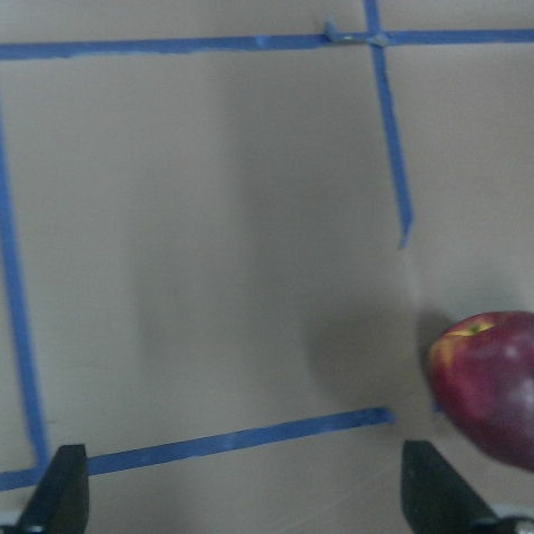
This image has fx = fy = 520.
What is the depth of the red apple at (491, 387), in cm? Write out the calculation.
Real size: about 7.6 cm
Edge pixels: (491, 313), (491, 455)
Size in pixels = 455 - 313 = 142 px
Distance = focal length * real size / size in pixels = 520 * 7.6 / 142 = 27.8 cm
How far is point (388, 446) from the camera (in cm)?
31.5
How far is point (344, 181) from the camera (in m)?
0.33
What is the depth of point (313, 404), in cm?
31.0
